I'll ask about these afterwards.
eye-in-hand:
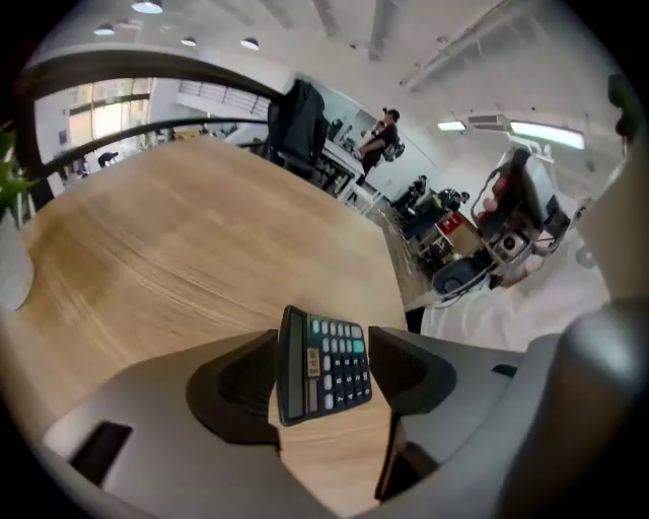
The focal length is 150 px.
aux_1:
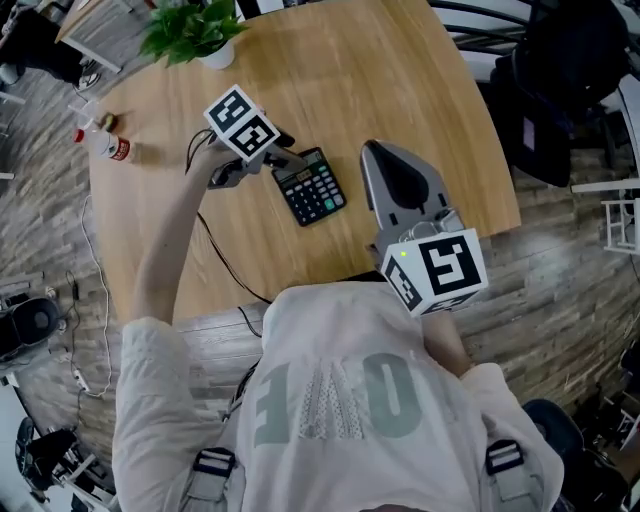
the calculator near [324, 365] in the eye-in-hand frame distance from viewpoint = 0.16 meters
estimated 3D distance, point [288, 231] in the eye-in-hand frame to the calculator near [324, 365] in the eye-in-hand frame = 0.25 meters
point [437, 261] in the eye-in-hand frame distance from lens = 2.56 meters
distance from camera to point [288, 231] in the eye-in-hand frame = 0.31 meters
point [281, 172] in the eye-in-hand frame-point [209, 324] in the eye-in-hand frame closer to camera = point [209, 324] in the eye-in-hand frame
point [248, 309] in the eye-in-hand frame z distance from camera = 0.18 meters
